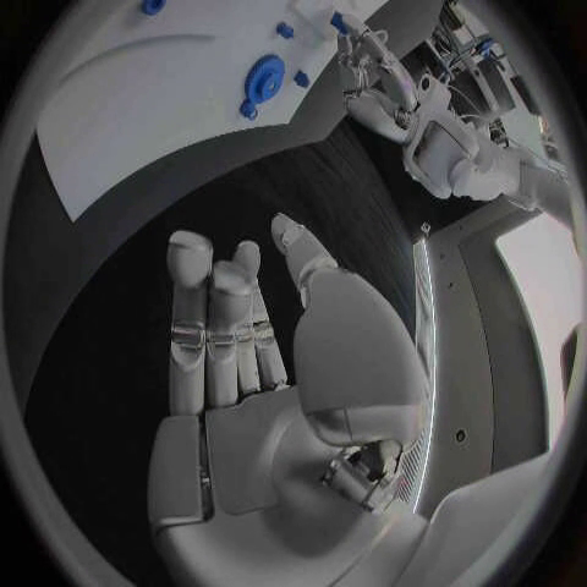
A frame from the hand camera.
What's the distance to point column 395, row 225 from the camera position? 198.3 cm
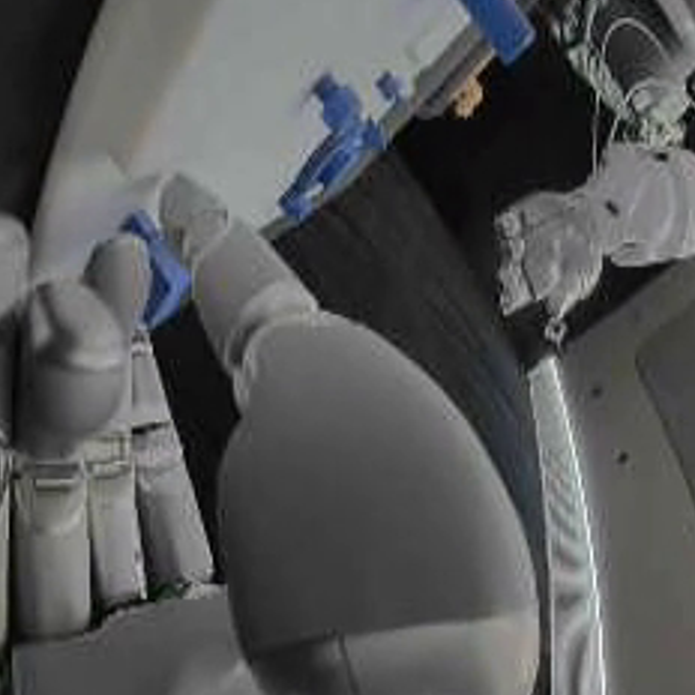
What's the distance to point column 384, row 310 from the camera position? 152.7 cm
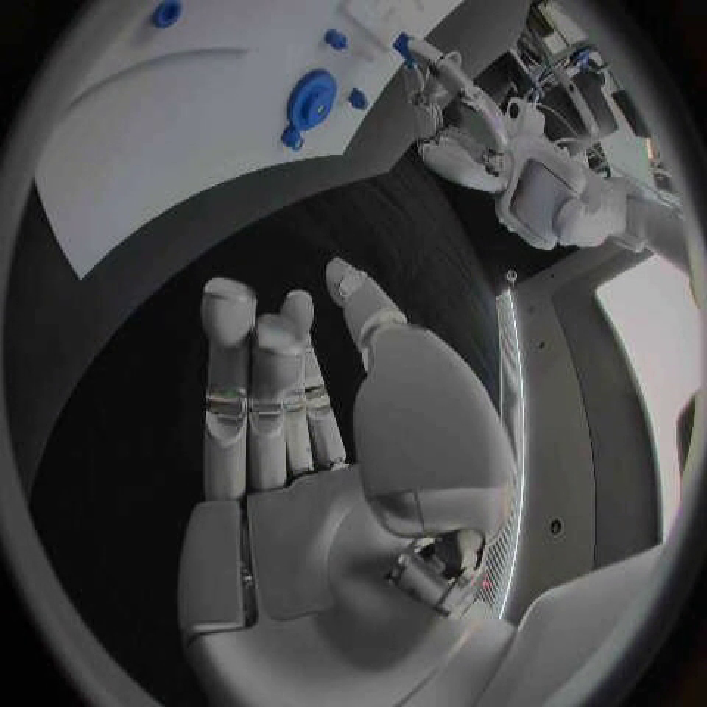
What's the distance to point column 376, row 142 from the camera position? 35.0 cm
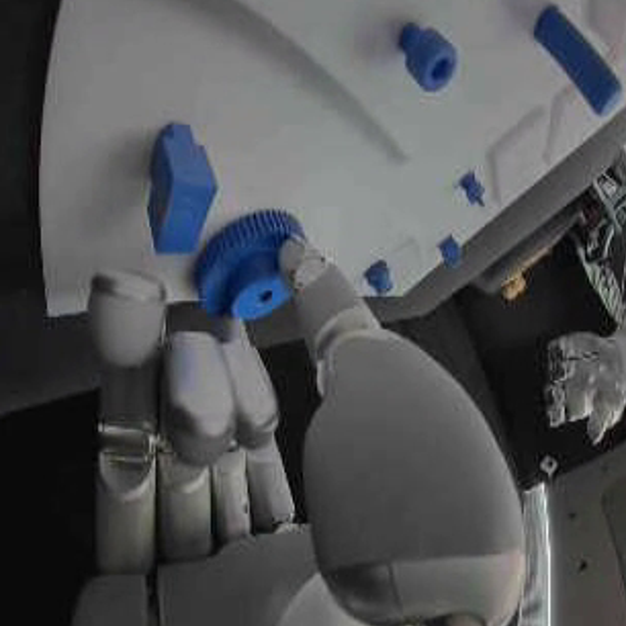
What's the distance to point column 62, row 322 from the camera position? 11.0 cm
